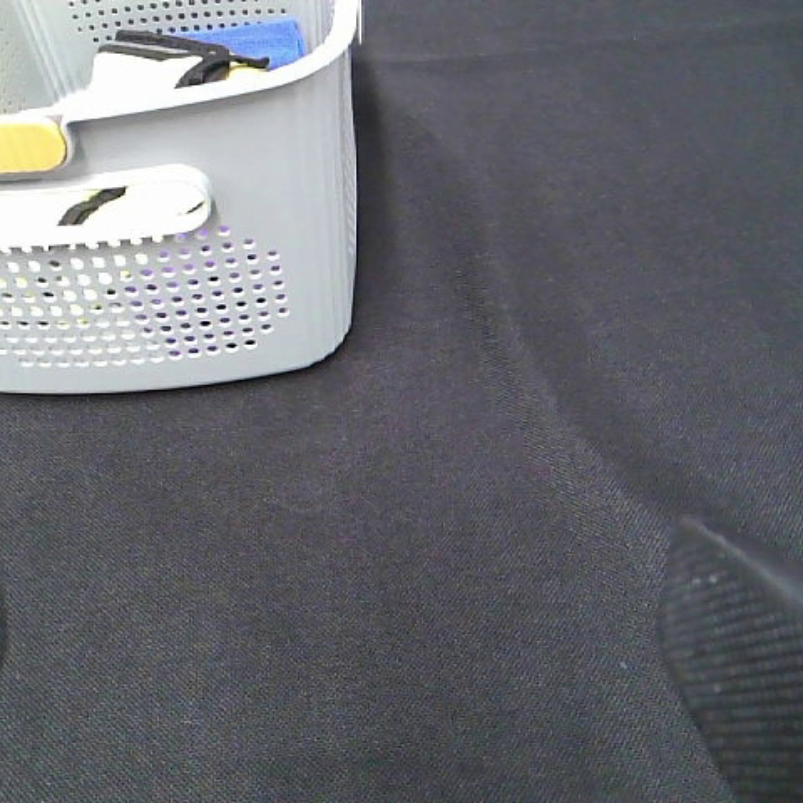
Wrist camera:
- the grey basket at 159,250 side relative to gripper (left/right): Left.
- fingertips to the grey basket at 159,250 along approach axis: 27.0 cm.
